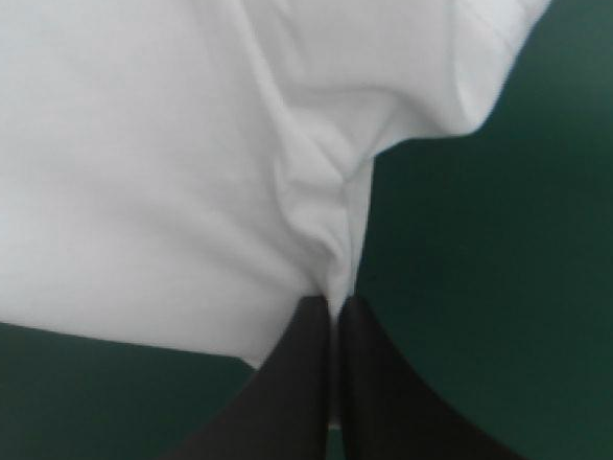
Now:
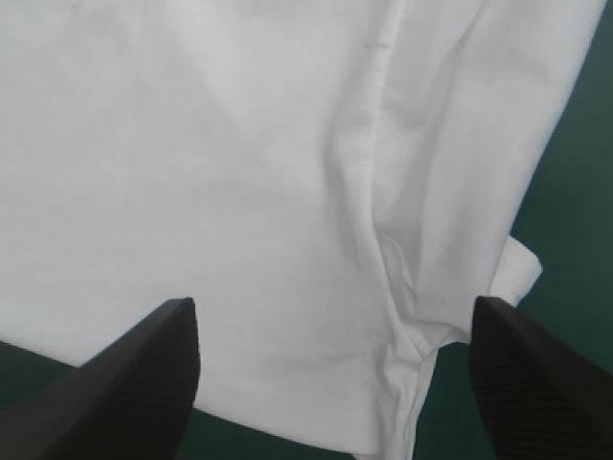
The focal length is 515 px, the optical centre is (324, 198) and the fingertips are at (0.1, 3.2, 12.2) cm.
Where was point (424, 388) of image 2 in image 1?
[359, 230]
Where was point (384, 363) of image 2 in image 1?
[281, 200]
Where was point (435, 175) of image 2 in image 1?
out of view
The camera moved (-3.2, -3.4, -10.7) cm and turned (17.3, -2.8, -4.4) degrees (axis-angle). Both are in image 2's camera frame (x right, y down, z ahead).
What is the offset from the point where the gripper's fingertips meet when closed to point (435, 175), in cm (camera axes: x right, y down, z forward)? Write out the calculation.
In image 1: out of view, so can't triangulate
Depth ≈ 18.2 cm
Right of the camera = (x − centre x) × depth / focal length = (435 − 324) × 18.2 / 515 = 3.9 cm
Down from the camera = (y − centre y) × depth / focal length = (175 − 198) × 18.2 / 515 = -0.8 cm
From the fingertips = (right, down, depth) − fingertips = (3.9, -0.8, 18.2) − (0.1, 3.2, 12.2) = (3.8, -4.0, 6.0) cm
Would the fingertips close on that exact spot? no
